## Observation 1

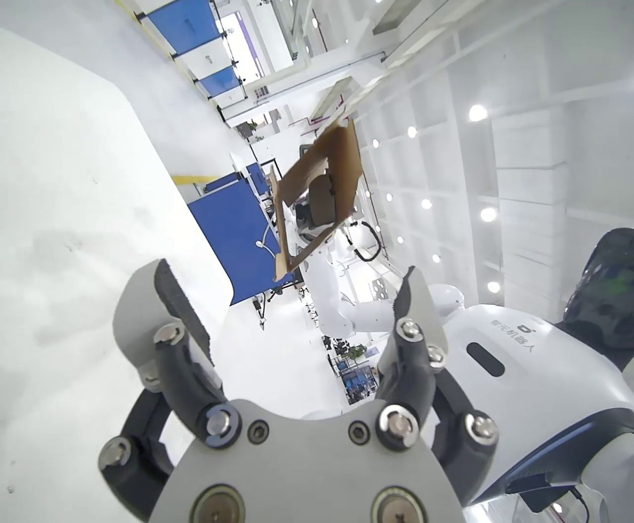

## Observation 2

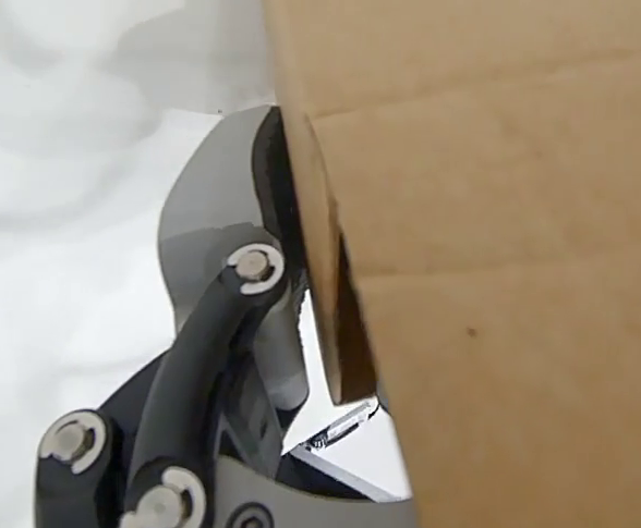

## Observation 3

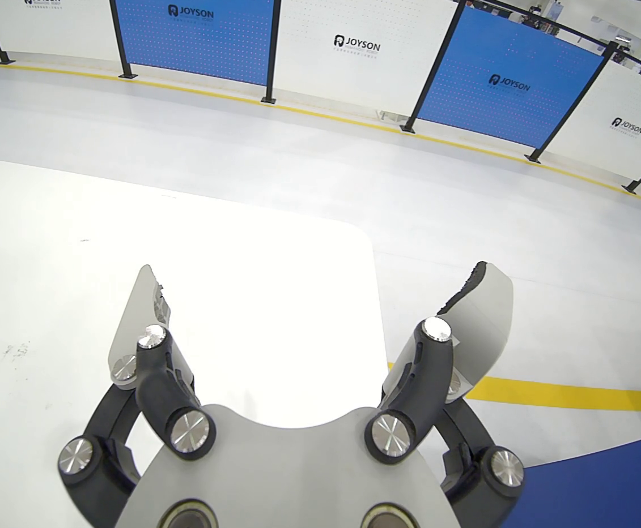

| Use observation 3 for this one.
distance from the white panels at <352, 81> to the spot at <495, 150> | 164.3 cm |
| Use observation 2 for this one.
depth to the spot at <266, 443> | 9.1 cm |
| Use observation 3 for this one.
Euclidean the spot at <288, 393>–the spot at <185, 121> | 228.1 cm |
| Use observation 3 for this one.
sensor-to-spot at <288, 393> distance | 29.5 cm |
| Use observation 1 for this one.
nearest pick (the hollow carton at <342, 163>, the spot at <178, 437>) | the hollow carton at <342, 163> |
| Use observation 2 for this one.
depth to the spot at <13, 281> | 15.1 cm |
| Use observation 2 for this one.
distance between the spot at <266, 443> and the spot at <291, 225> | 3.8 cm |
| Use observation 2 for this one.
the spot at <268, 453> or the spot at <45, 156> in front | the spot at <268, 453> |
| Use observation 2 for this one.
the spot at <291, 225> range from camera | 10.3 cm |
